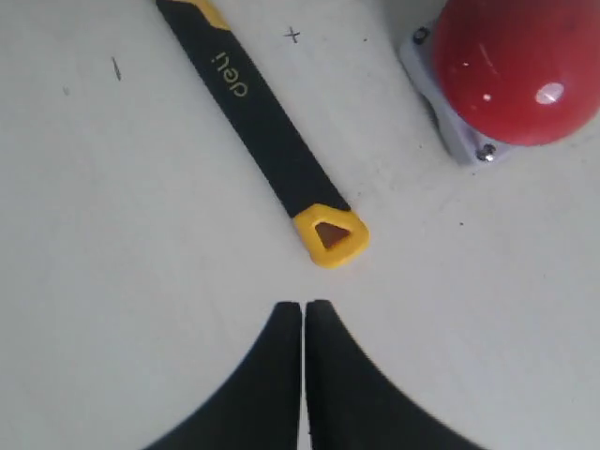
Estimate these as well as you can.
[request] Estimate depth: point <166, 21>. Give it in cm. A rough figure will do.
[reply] 26 cm
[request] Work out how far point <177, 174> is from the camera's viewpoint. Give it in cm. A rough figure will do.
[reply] 27 cm
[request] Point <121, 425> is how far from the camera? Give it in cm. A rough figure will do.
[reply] 27 cm
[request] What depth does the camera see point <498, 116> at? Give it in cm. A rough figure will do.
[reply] 22 cm
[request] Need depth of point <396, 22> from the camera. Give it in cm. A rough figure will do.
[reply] 27 cm
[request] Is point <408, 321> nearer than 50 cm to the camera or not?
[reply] yes
